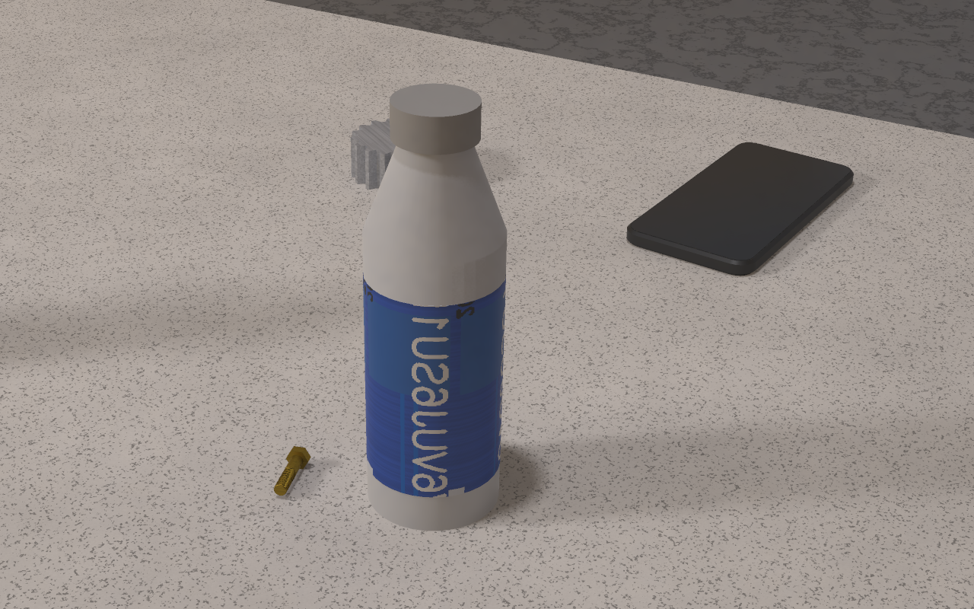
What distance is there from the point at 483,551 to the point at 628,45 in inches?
109.95

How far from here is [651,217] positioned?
75.3cm

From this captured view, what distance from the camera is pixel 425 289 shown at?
0.489 m

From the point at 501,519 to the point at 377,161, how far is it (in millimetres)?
297

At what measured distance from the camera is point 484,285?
496 mm

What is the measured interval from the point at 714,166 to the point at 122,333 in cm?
33.7

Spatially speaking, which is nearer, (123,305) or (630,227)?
(123,305)

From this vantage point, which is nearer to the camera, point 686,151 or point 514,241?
point 514,241

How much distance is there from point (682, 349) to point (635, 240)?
0.331 ft

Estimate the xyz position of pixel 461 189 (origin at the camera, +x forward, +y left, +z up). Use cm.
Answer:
(48.4, 0.8, 3.7)

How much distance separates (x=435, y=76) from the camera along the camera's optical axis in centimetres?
94.9

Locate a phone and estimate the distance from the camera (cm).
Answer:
(740, 208), 76.5 cm

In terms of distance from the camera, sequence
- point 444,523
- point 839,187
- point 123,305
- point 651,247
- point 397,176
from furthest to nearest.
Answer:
point 839,187
point 651,247
point 123,305
point 444,523
point 397,176

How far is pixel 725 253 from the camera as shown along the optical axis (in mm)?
719

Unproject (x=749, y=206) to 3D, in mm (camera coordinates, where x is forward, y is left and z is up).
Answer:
(767, -135, 51)

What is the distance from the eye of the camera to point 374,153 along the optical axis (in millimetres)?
786

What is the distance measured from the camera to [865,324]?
67.8 centimetres

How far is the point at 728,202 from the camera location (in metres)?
0.771

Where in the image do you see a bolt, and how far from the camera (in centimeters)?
(291, 469), 55.8 centimeters
